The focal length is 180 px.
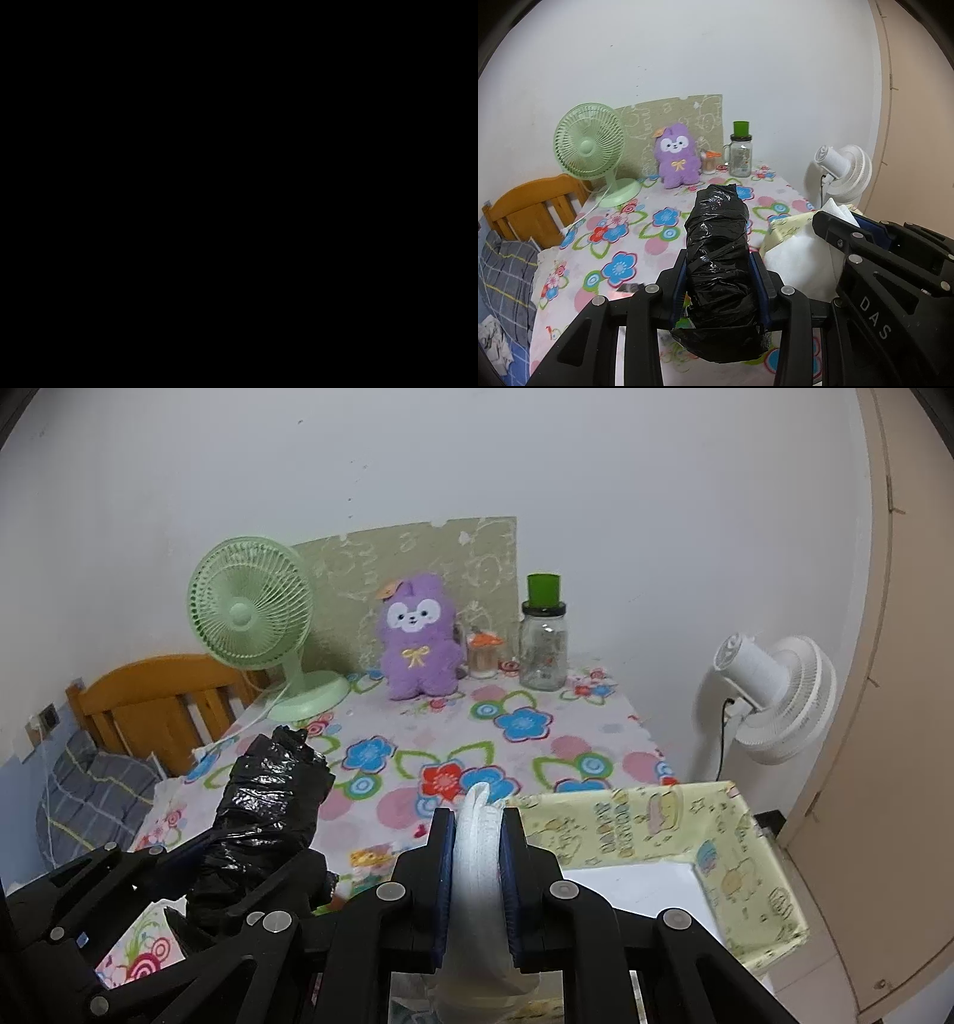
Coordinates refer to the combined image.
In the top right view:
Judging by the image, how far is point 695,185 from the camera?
0.58 metres

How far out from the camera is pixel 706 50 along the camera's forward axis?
0.47 metres

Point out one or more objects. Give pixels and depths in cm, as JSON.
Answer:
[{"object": "floral table", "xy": [621, 237], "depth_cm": 39.3}]

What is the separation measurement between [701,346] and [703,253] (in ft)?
0.17

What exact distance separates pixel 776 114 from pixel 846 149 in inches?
15.36

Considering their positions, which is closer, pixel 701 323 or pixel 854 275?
pixel 854 275

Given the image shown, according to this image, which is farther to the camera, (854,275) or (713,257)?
(713,257)

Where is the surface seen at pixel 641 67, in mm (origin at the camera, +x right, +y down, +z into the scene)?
(-261, -481, 449)

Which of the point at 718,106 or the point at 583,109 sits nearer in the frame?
the point at 583,109

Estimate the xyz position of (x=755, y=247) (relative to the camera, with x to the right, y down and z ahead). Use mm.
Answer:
(74, 80, 357)

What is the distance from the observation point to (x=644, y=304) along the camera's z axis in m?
0.06

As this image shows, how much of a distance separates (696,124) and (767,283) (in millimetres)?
649

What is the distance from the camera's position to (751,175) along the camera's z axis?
62.4cm

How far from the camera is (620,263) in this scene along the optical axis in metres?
0.33

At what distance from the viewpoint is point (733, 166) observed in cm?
60.7

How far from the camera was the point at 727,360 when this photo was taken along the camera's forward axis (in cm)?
7.2

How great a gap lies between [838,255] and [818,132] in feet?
2.81

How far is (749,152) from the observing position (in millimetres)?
582
